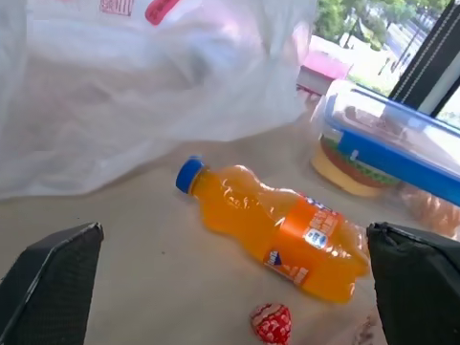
<question>How long is it, the orange soda bottle?</question>
<answer>~14.5 cm</answer>
<question>How much is the width of the orange soda bottle?</question>
<answer>~5.4 cm</answer>
<question>Looking at this photo, what's the depth of the red lollipop @ (271, 318)?</question>
<answer>~23.3 cm</answer>
<question>How far do you reckon the red lollipop @ (271, 318) is from the orange soda bottle @ (304, 241)?</question>
<answer>~5.7 cm</answer>
